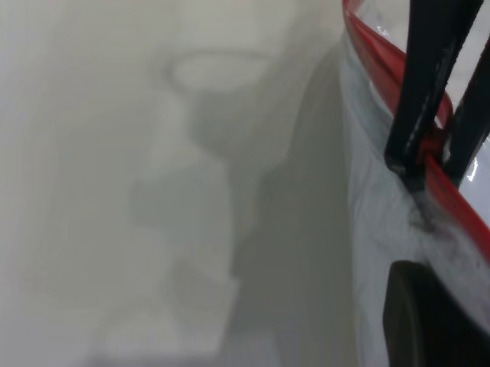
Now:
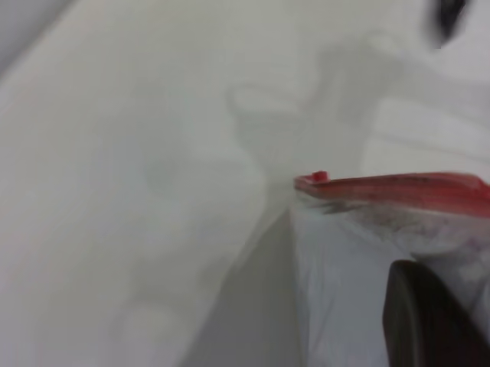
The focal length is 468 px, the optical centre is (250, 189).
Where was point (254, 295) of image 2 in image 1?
[226, 252]
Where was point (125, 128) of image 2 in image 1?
[38, 72]
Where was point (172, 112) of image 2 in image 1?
[95, 38]
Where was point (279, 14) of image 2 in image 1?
out of view
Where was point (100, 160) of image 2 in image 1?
[14, 119]
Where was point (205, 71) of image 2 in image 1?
out of view
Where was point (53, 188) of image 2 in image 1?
out of view
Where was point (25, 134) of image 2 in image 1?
out of view
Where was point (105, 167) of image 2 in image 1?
[21, 127]
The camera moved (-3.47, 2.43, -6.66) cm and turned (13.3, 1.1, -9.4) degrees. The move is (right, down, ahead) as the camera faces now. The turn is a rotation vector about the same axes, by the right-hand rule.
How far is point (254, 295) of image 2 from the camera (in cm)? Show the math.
Same point in image 1: (226, 252)
Lens distortion: small
Corrected for the turn = (226, 252) rotated by (-13.3, -1.1, 9.4) degrees = (195, 362)
Parallax in y = 362 − 295 = 67 px
Pixels from centre = 362 − 189 = 173 px
Depth = (focal length × move down − pixels from centre × move ahead) ÷ parallax = (468 × 2.43 − 173 × (-6.66)) ÷ 67 = (1137.24 − (-1152.18)) ÷ 67 = 2289.42 ÷ 67 = 34.2 cm
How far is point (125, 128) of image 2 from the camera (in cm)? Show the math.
Same point in image 1: (38, 72)
Lens distortion: small
Corrected for the turn = (38, 72) rotated by (-13.3, -1.1, 9.4) degrees = (48, 150)
Parallax in x = 48 − 125 = -77 px
Pixels from centre = 48 − 250 = -202 px
Depth = (focal length × move right − pixels from centre × move ahead) ÷ parallax = (468 × (-3.47) − (-202) × (-6.66)) ÷ (-77) = (-1623.96 − 1345.32) ÷ (-77) = -2969.28 ÷ (-77) = 38.6 cm
